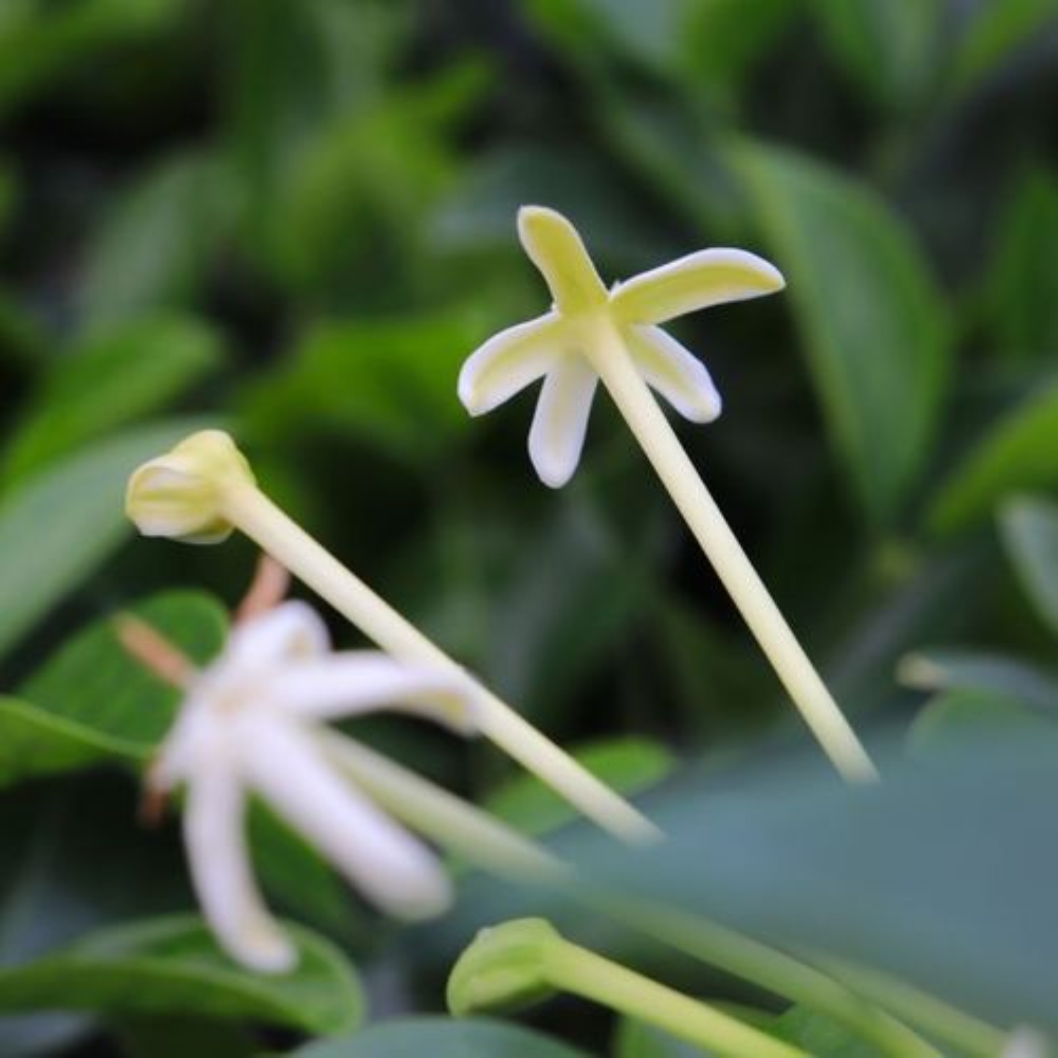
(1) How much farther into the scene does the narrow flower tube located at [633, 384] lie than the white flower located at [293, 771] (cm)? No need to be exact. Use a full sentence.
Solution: Relative to the camera, the narrow flower tube located at [633, 384] is deeper than the white flower located at [293, 771] by 7 cm.
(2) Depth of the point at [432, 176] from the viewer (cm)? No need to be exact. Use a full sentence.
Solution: In camera coordinates, the point at [432, 176] has a depth of 53 cm.
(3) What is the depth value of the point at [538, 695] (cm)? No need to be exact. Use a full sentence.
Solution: Seen from the camera, the point at [538, 695] lies at a depth of 46 cm.
